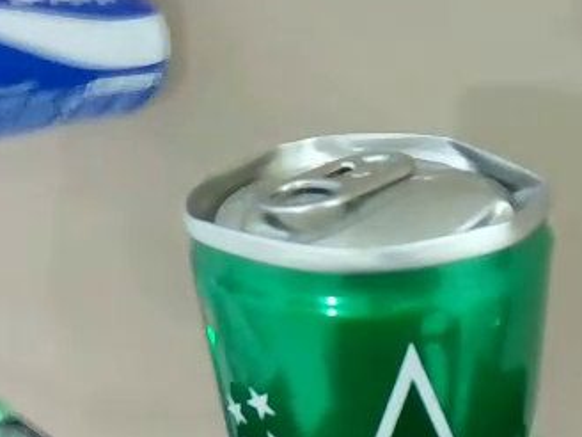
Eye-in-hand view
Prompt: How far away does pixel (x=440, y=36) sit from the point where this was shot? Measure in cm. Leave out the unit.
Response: 20.0

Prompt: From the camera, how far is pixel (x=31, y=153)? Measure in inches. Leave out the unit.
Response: 12.3

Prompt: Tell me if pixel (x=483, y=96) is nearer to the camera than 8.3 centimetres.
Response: no

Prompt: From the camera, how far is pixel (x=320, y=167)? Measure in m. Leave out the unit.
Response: 0.095

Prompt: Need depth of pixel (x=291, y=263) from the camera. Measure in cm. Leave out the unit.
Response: 7.6

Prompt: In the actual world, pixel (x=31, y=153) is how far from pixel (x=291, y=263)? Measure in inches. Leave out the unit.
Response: 10.8

